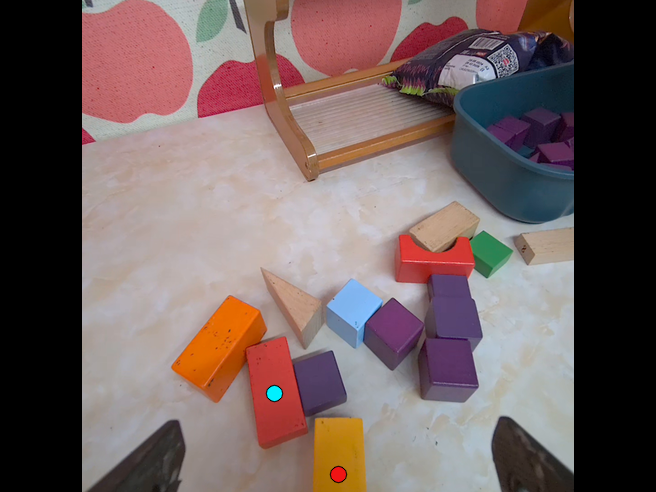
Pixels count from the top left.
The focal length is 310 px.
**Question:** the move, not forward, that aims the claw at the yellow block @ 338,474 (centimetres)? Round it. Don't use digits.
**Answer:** Zero centimetres to the right and nine centimetres down.

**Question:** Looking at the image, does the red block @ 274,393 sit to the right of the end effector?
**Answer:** No.

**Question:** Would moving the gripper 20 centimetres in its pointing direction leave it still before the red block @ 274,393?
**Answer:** No.

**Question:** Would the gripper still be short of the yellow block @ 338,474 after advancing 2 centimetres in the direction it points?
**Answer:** Yes.

